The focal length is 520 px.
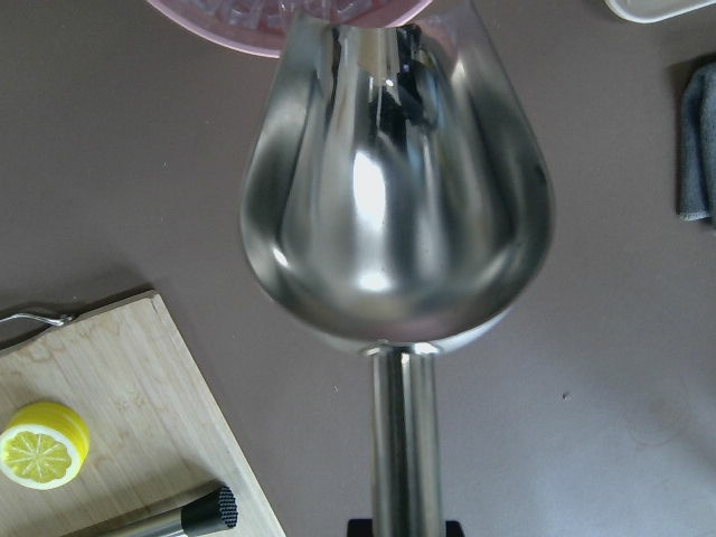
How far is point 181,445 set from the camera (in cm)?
39.9

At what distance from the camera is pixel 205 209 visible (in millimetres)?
359

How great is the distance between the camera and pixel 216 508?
1.298 ft

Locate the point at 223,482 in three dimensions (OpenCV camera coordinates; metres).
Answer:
(-0.109, 0.173, 0.414)

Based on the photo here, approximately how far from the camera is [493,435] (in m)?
0.441

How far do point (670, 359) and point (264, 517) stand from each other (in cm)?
36.5

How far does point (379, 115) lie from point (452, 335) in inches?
2.53

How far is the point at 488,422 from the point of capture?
0.436m

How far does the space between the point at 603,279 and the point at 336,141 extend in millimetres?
326

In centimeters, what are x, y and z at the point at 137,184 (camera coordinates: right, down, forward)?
(-15.0, -5.6, 35.0)

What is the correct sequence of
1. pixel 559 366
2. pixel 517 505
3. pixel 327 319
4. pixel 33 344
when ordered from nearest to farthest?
pixel 327 319
pixel 33 344
pixel 559 366
pixel 517 505

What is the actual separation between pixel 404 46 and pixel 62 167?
28.6 centimetres

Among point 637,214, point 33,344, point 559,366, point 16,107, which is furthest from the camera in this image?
point 559,366

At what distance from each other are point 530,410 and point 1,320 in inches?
16.17

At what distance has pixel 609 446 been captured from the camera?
0.456 m

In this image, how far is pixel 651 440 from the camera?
0.458m

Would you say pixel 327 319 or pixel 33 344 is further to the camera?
pixel 33 344

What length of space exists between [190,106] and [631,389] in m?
0.412

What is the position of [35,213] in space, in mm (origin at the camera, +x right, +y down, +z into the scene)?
(-220, -36, 350)

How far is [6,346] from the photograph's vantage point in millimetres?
375

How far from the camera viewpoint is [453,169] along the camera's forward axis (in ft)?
0.476

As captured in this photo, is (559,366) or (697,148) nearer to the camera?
(697,148)
